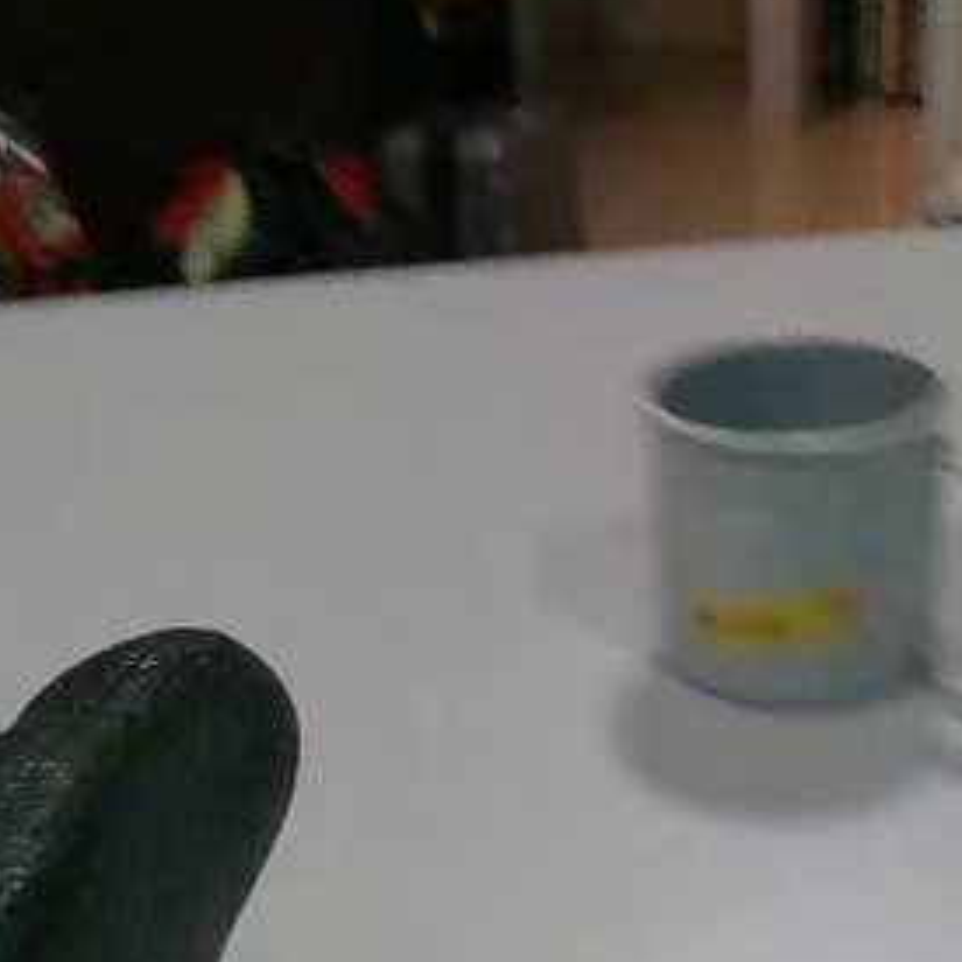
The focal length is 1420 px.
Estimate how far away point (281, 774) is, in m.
0.100
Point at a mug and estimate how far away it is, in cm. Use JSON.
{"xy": [795, 449], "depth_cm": 31.8}
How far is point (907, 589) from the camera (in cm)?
34.8
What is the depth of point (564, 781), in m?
0.352
